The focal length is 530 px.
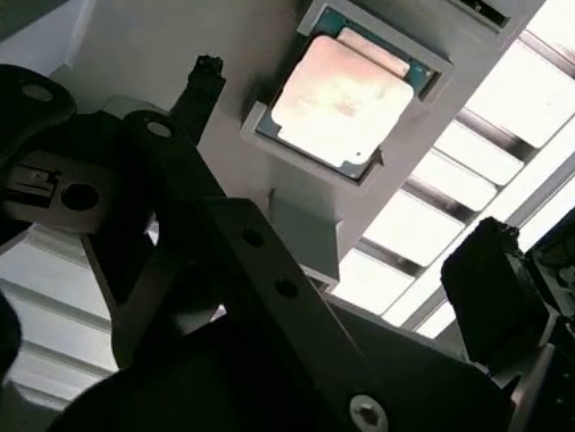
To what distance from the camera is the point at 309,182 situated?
22.9cm

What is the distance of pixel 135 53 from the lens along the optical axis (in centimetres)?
19.9

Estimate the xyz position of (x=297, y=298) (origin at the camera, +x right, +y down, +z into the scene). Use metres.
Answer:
(0.002, 0.012, 0.078)

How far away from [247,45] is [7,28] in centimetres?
8.2

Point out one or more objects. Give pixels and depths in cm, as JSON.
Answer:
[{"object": "cpu", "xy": [339, 100], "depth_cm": 19.1}]

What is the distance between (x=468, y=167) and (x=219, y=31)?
123 millimetres

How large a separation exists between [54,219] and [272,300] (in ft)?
0.159

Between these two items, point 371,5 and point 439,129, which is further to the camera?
point 439,129

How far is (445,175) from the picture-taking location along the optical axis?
23.5cm

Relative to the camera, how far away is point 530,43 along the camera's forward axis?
0.198 m

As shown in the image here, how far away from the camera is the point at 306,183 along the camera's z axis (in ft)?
0.753

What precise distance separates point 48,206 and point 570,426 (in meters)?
0.094

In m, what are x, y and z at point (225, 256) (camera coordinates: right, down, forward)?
(-0.009, 0.006, 0.081)

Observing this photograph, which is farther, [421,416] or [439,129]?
[439,129]

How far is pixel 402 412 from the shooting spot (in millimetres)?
67

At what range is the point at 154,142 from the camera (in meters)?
0.102

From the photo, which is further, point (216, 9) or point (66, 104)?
point (216, 9)

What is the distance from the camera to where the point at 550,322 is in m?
0.113
